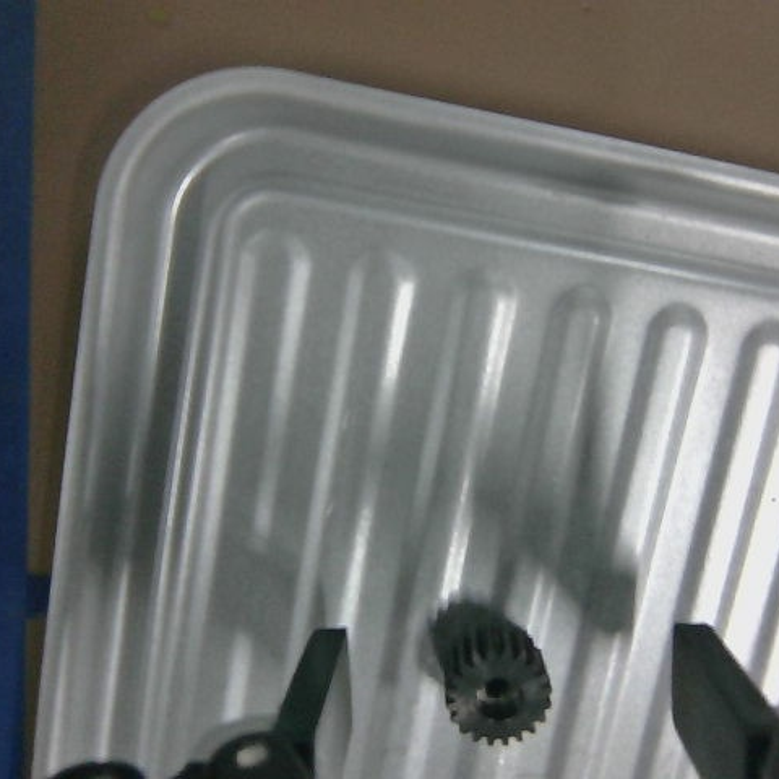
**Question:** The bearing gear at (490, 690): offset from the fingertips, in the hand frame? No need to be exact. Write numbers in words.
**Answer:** Four millimetres to the left, two millimetres down, nine millimetres back.

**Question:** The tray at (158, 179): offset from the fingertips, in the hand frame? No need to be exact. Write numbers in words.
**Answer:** Sixty-five millimetres to the left, ninety-eight millimetres up, fourteen millimetres back.

